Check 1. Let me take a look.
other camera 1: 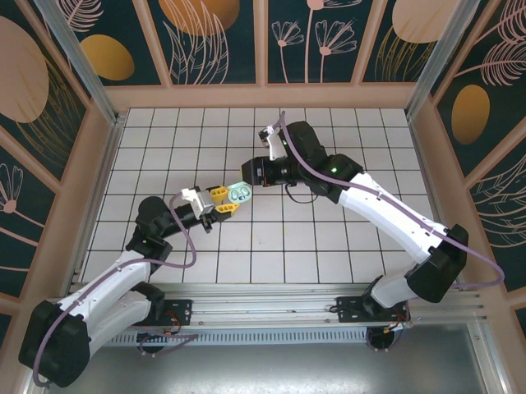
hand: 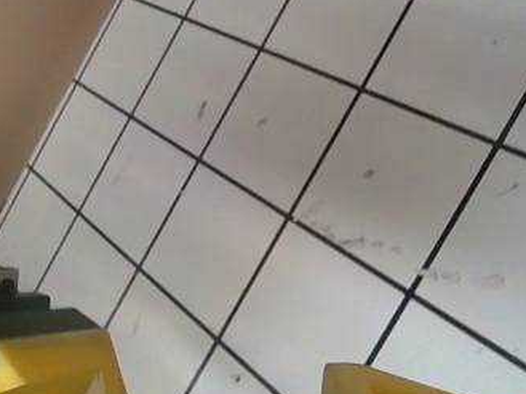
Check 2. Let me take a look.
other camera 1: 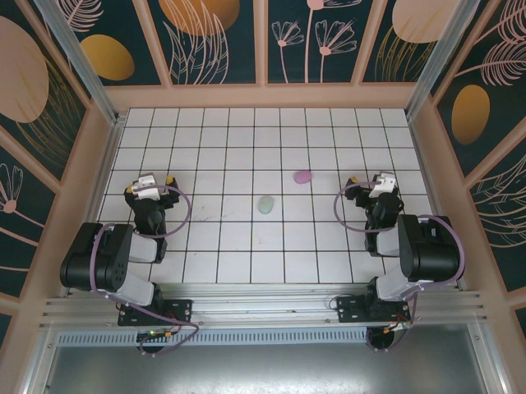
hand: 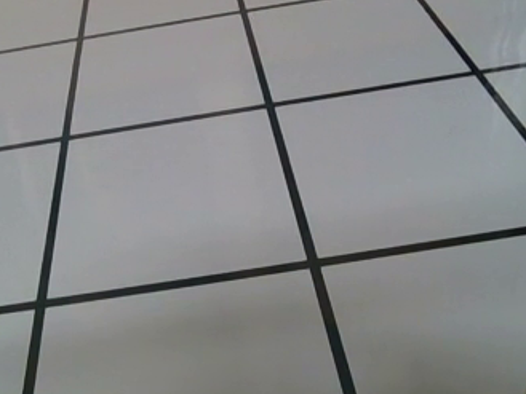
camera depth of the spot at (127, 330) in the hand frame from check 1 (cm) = 50
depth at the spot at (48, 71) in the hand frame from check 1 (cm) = 66
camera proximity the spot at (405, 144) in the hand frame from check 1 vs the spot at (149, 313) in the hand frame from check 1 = spot at (405, 144) in the hand frame from check 1
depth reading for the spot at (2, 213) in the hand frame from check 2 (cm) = 26
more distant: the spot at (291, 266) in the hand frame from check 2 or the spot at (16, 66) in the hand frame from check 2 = spot at (16, 66) in the hand frame from check 2
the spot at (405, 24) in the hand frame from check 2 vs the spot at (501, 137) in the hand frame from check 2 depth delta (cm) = 7
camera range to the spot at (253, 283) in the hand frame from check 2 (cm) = 23
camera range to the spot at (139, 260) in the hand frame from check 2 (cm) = 24
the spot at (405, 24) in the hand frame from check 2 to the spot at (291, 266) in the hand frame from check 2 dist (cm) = 18
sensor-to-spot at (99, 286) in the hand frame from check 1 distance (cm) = 53
